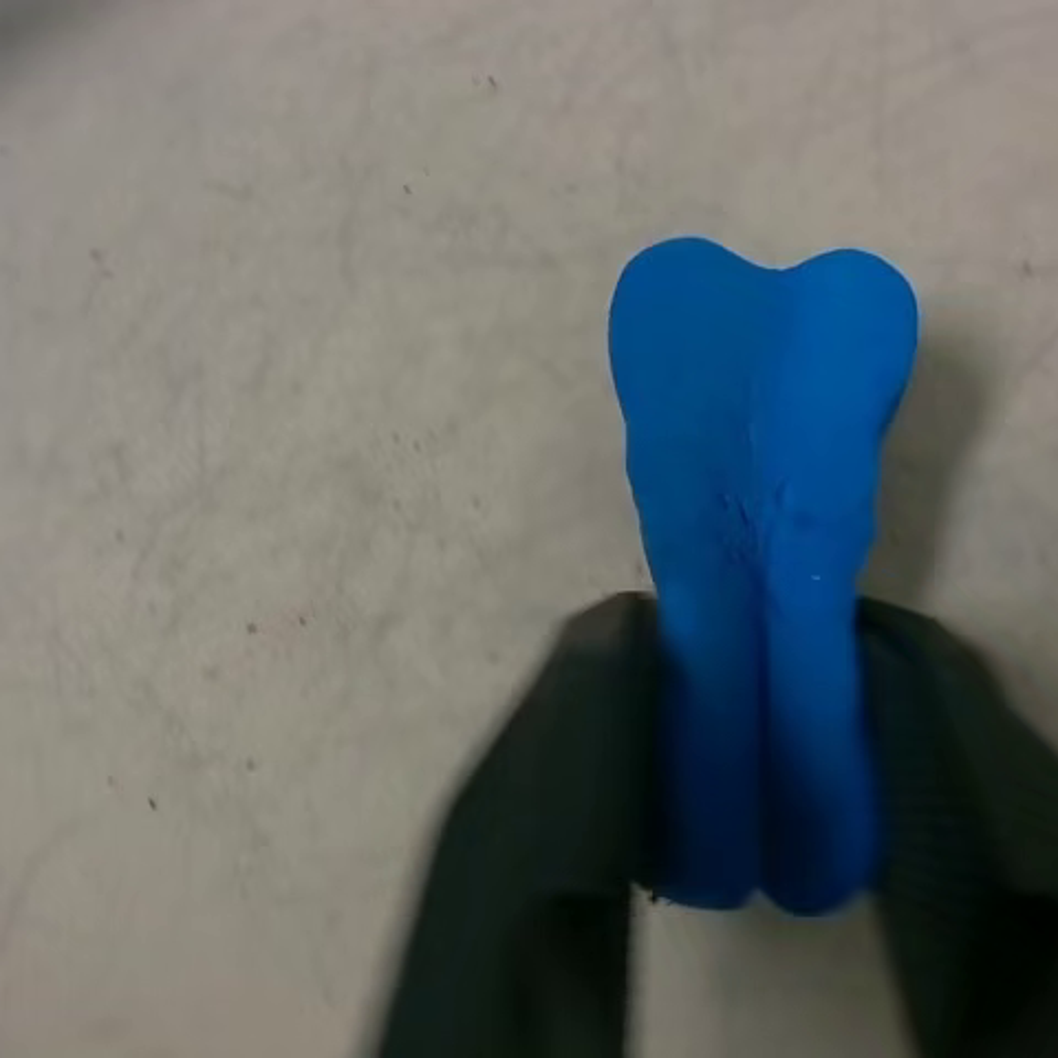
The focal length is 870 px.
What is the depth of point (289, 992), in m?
0.104
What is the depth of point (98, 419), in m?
0.127
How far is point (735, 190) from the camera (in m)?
0.128
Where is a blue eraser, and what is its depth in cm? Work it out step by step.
Location: (757, 375)
Edge pixels: (724, 906), (767, 270)
Size in the image = sqrt((767 - 724)**2 + (906 - 270)**2) = 637 px
Actual size ~ 6.5 cm
Depth = focal length * actual size / size in the image = 870 * 6.5 / 637 = 8.9 cm
